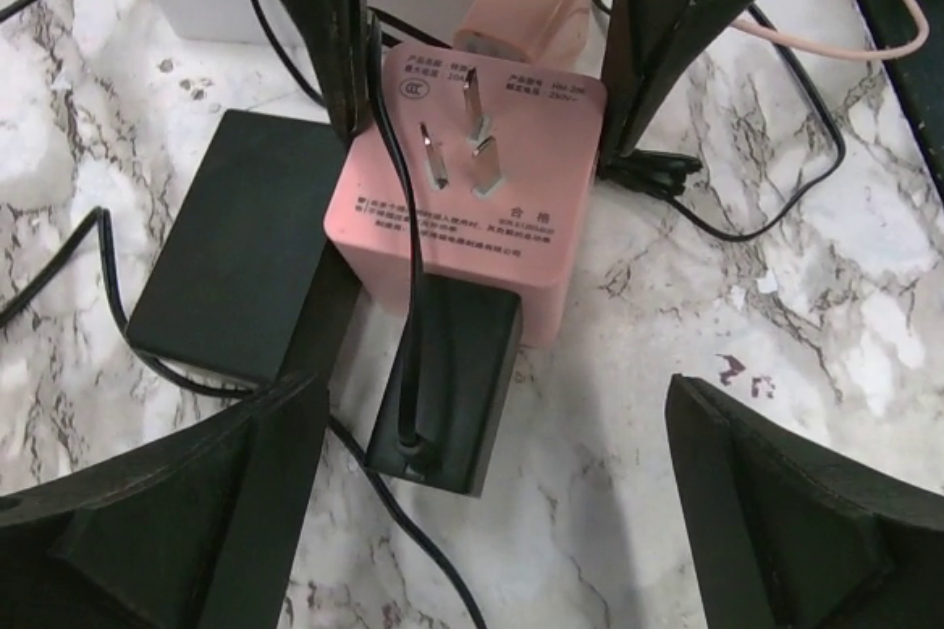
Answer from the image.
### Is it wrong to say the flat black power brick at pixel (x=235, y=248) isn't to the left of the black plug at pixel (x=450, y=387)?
yes

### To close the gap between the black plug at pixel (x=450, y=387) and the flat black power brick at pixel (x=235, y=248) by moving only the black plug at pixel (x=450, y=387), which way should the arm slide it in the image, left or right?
left

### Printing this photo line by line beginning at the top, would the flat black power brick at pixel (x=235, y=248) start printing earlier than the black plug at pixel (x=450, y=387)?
yes

